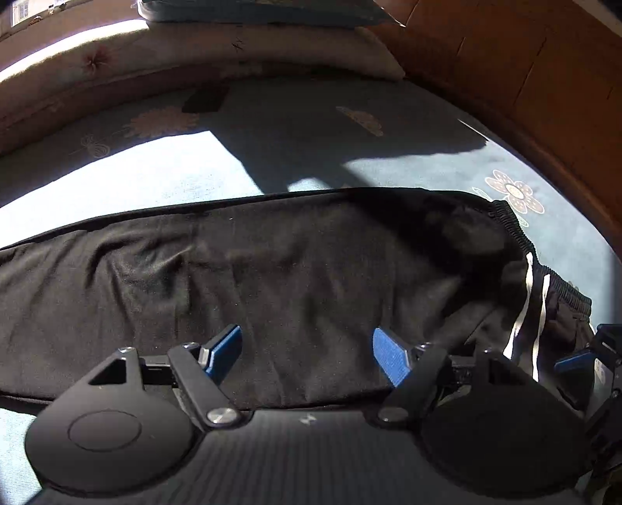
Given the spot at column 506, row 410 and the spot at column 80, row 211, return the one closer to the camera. The spot at column 506, row 410.
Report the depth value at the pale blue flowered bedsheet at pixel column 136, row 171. 34.0 centimetres.
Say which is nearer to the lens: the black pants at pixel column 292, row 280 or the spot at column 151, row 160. The black pants at pixel column 292, row 280.
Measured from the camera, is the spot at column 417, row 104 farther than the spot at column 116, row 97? Yes.
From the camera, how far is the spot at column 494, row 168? 53.3 centimetres.
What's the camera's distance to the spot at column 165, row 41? 43.6 centimetres.
